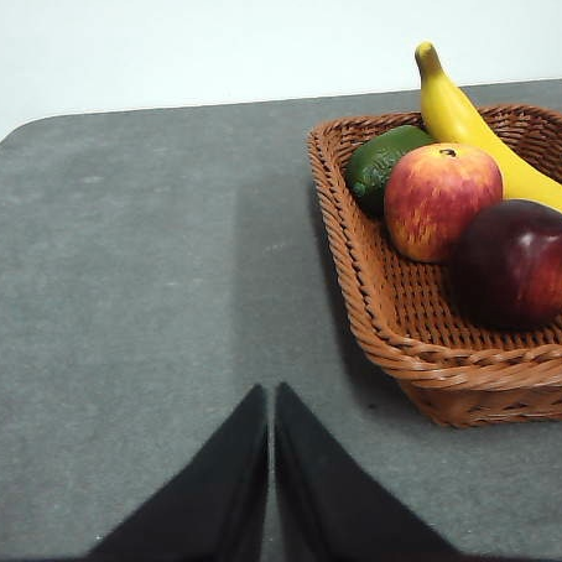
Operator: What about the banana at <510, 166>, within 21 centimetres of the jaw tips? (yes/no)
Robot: No
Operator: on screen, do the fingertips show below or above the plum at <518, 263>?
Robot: Below
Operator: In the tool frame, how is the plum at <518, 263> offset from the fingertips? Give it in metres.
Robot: 0.117 metres to the right, then 0.023 metres down, then 0.150 metres forward
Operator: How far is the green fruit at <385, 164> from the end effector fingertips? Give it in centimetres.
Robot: Approximately 29.2 centimetres
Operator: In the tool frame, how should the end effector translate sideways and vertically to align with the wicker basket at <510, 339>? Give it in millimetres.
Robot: 123 millimetres to the right, then 68 millimetres down
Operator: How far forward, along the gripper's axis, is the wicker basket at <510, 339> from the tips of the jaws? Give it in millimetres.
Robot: Approximately 157 millimetres
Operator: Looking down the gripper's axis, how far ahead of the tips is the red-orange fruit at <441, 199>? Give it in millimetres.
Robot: Approximately 214 millimetres
